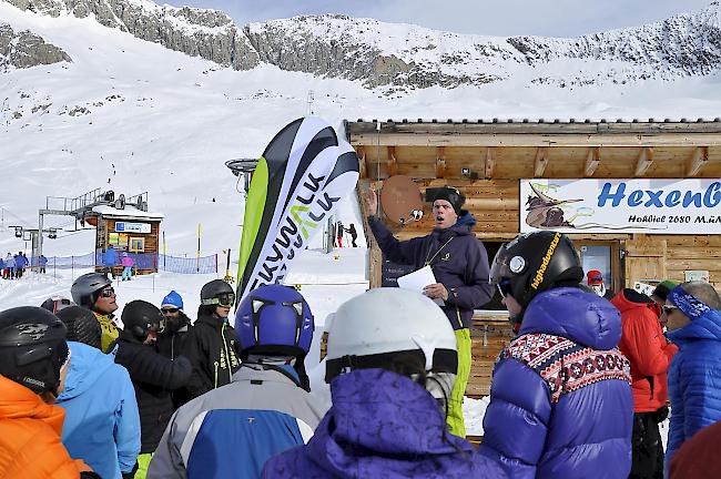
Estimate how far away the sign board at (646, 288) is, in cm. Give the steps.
Edges: (633, 284), (655, 287)
Actual size: about 34.2 cm
Apparent size = sqrt((655 - 633)^2 + (287 - 284)^2) = 22 px
Focal length: about 630 px
Distance from the camera = focal length * actual size / apparent size = 630 * 34.2 / 22 = 979.4 cm
